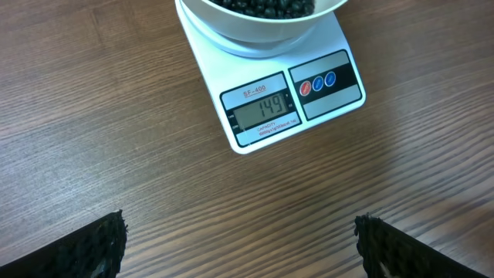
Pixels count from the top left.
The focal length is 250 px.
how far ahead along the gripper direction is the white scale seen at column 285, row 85 The white scale seen at column 285, row 85 is 17.2 centimeters ahead.
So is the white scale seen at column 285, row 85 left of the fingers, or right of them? I'd say right.
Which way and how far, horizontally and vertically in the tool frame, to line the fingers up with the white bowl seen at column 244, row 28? The gripper should go 0.2 centimeters to the left and 6.5 centimeters up.
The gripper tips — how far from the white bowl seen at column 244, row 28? 13.6 centimeters, roughly.
